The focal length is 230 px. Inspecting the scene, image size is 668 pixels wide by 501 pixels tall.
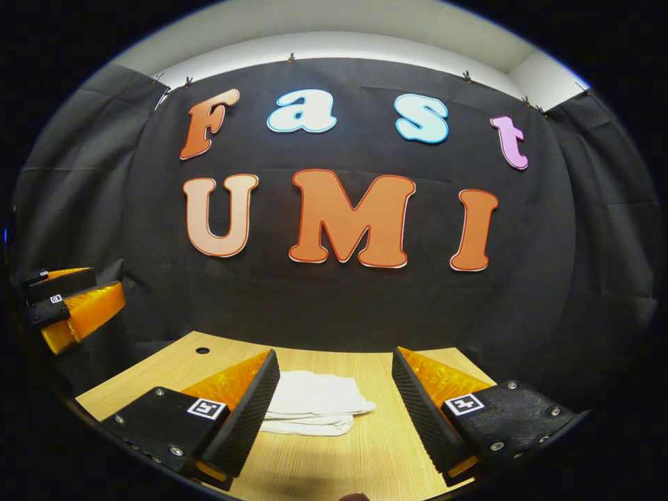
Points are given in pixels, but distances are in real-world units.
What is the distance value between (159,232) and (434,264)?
0.97 m

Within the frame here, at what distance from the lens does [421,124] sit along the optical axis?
558 mm

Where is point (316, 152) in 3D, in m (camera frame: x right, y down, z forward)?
(-0.048, -0.321, 0.588)

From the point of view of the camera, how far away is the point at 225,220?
641 millimetres

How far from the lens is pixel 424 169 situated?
584mm

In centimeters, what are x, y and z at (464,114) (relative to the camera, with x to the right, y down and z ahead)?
(45.9, -54.5, 54.1)

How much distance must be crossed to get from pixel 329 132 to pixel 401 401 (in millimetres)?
874

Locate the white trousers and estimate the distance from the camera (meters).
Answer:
(311, 403), 0.421 meters

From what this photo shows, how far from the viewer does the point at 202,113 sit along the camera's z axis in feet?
1.88

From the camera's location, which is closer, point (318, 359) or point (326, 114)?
point (326, 114)

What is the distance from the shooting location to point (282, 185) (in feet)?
2.00

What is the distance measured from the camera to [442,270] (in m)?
0.64

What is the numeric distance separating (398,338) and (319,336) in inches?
10.76

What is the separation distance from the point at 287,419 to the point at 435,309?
1.893 ft

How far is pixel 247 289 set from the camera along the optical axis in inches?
26.40

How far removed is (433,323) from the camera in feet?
2.22
